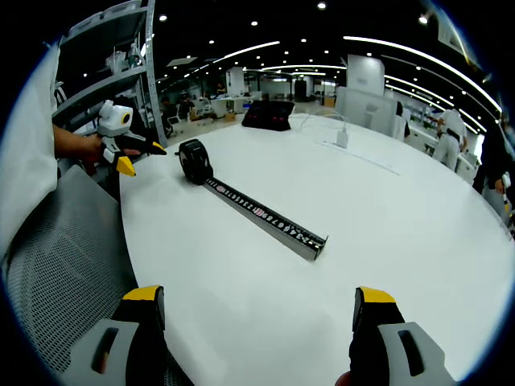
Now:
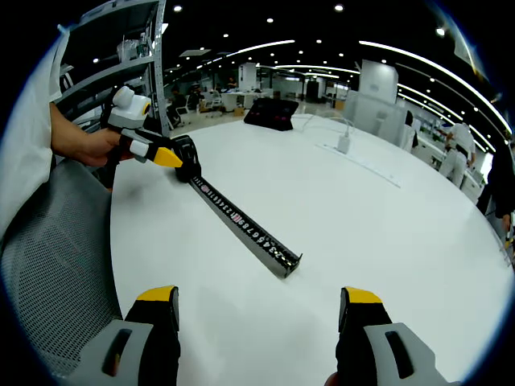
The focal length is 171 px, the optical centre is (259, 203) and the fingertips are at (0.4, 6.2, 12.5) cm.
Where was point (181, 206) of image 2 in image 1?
[198, 207]
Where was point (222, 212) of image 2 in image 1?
[244, 209]
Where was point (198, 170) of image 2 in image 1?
[210, 172]
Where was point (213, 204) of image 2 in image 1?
[233, 202]
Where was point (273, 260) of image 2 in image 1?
[302, 245]
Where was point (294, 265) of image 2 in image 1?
[321, 247]
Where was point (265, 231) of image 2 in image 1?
[289, 220]
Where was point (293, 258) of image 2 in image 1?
[319, 241]
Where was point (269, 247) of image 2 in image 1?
[296, 234]
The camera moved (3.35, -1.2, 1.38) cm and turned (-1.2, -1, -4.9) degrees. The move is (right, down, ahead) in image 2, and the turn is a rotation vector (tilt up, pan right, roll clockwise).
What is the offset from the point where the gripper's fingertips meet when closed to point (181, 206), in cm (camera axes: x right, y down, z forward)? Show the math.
Match in image 1: (198, 207)
Lens distortion: too large to triangulate
Depth: about 25.2 cm
Right of the camera: about -12.4 cm
Down from the camera: about 0.4 cm
From the fingertips = (right, down, depth) - fingertips = (-12.4, 0.4, 25.2) - (0.4, 6.2, 12.5) = (-12.8, -5.8, 12.7) cm
Between the fingers? no
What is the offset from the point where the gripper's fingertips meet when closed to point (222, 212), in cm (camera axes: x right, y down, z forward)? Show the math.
Match in image 1: (244, 209)
Lens distortion: small
With the camera's turn undone = (244, 209) rotated by (1.2, 1, 4.9) degrees = (247, 204)
Shift in x = 247 - 222 = 25 px
Pixels from centre = 247 - 259 = -12 px
Depth = (focal length * move right - pixels from centre * move ahead) / shift = (171 * 3.35 - (-12) * 1.38) / 25 = (572.85 - (-16.56)) / 25 = 589.41 / 25 = 23.6 cm
Right of the camera = (x - centre x) * depth / focal length = (222 - 259) * 23.6 / 171 = -5.1 cm
Down from the camera = (y - centre y) * depth / focal length = (212 - 203) * 23.6 / 171 = 1.2 cm
From the fingertips = (right, down, depth) - fingertips = (-5.1, 1.2, 23.6) - (0.4, 6.2, 12.5) = (-5.5, -5.0, 11.1) cm
Between the fingers? no
